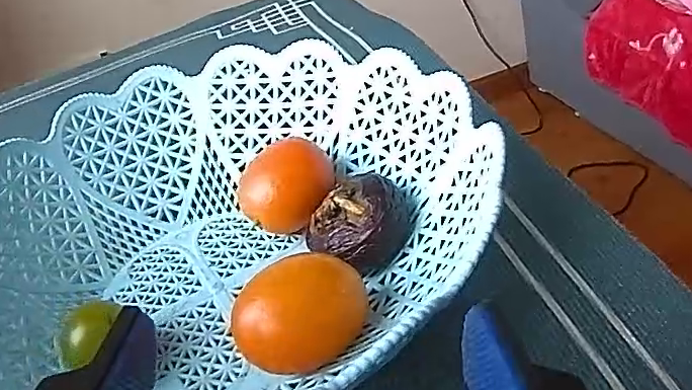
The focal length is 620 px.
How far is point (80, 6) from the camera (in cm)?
139.0
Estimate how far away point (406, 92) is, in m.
0.252
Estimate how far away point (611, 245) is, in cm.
21.3
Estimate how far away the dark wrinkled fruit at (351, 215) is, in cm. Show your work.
Physical size ≈ 3.2 cm
Edges: (321, 204), (407, 236)
Size in the image = √((407 - 321)² + (236 - 204)²) = 92 px
Depth = focal length × physical size / size in the image = 620 × 3.2 / 92 = 21.6 cm
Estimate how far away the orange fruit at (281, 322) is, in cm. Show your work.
Physical size ≈ 4.3 cm
Edges: (237, 345), (362, 282)
Size in the image = √((362 - 237)² + (345 - 282)²) = 140 px
Depth = focal length × physical size / size in the image = 620 × 4.3 / 140 = 19.0 cm
